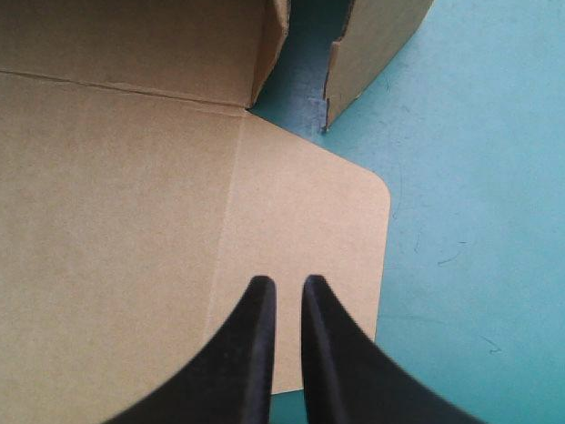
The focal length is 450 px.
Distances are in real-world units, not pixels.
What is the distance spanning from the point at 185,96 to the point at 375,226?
0.475ft

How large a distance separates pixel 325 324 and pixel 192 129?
0.215 m

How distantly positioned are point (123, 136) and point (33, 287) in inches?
4.17

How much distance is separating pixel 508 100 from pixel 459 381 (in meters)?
0.172

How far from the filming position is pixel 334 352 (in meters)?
0.083

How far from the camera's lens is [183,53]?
0.287 m

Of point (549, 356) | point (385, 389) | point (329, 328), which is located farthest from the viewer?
point (549, 356)

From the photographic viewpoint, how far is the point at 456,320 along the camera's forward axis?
0.269 metres

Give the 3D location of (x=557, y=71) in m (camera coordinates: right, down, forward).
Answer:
(0.172, -0.088, 0.281)

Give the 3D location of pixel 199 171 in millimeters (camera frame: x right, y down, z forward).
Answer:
(-52, -25, 280)

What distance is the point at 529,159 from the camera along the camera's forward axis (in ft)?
0.908

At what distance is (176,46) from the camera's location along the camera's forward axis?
28.7 centimetres

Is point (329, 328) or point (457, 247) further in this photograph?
point (457, 247)

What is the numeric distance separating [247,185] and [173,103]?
0.233 ft

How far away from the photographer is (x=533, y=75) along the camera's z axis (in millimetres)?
281

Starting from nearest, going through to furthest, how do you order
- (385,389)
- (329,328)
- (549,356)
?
1. (385,389)
2. (329,328)
3. (549,356)

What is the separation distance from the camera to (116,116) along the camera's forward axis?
284mm

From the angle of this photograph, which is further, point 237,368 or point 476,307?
point 476,307

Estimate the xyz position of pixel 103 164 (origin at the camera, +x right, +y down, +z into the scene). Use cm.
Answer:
(-11.2, -3.0, 28.2)

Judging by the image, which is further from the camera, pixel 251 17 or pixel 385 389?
pixel 251 17

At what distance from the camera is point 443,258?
272mm

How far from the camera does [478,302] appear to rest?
0.885 ft

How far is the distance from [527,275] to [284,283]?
0.144 m
